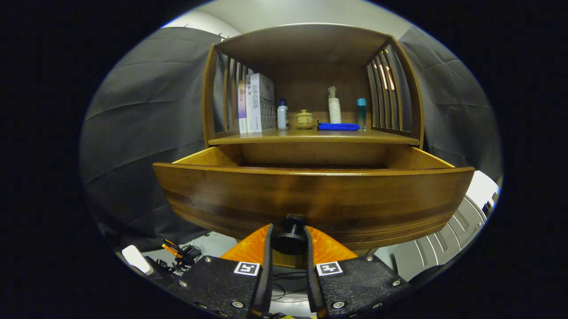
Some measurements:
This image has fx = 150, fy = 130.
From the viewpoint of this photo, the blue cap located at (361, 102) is 45.8 centimetres away.
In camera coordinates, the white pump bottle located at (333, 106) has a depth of 50.4 centimetres.
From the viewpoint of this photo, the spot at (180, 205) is 21.7 centimetres away.
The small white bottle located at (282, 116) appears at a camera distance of 50.9 centimetres.
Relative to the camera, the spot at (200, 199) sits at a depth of 18.7 centimetres.
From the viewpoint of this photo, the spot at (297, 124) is 52.6 centimetres away.
